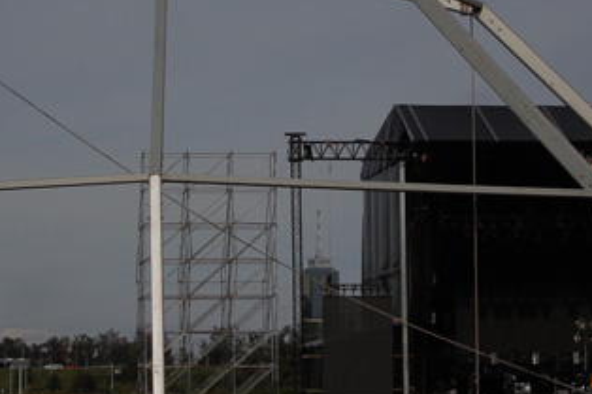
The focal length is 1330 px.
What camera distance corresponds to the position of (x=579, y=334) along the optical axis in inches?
2005

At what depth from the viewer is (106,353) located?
7827 centimetres

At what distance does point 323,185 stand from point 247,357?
36530 mm

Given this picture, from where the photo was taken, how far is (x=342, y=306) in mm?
46571

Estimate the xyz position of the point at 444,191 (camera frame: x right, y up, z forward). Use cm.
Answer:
(130, 5, 1182)

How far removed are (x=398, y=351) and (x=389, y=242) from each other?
3961mm

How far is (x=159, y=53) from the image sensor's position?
11544mm

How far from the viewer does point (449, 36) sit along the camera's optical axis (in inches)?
513

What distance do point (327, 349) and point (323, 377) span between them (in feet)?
3.26

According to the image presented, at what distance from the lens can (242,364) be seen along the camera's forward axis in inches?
1786

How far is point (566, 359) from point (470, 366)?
3744mm

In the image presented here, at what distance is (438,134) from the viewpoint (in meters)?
44.3

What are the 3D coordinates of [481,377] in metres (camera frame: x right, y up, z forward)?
(6.85, -6.69, 49.43)

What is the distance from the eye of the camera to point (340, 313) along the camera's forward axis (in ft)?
152

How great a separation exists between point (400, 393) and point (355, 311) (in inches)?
139

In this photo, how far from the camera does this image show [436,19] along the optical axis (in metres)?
13.1

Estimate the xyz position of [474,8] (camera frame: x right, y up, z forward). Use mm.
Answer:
(1866, 1977, 14082)
